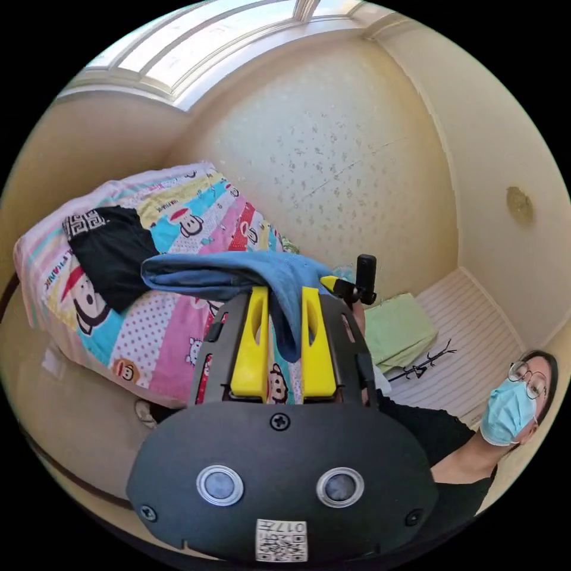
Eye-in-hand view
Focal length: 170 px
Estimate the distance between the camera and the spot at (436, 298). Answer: 210 cm
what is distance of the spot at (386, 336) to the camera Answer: 207 cm
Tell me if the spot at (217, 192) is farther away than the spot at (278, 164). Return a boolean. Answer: False
